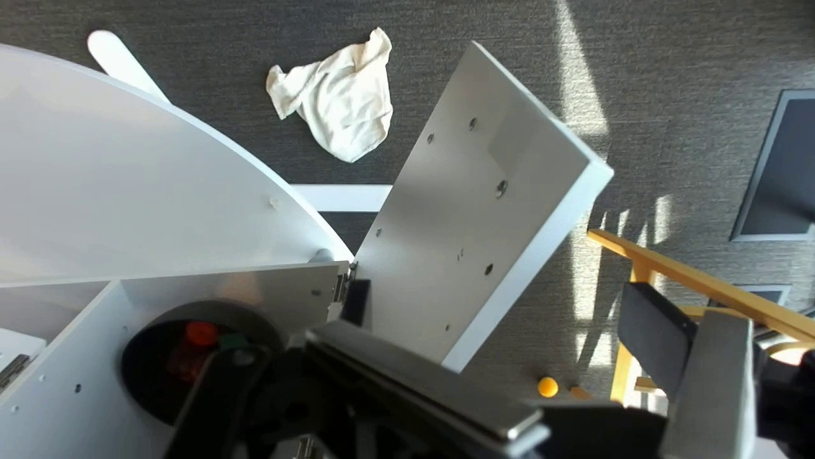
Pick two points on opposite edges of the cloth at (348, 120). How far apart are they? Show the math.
Actual size ≈ 28.1 cm
Opposite edges: (326, 59), (362, 156)
Apparent size = √((362 - 326)² + (156 - 59)²) = 103 px
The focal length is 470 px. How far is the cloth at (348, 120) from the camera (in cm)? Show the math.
Depth = focal length × actual size / apparent size = 470 × 28.1 / 103 = 128.2 cm
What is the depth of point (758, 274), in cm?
174.3
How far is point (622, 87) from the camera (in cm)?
138.6
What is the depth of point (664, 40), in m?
1.318
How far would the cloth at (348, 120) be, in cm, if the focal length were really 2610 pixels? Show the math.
Depth = focal length × actual size / apparent size = 2610 × 28.1 / 103 = 712.0 cm
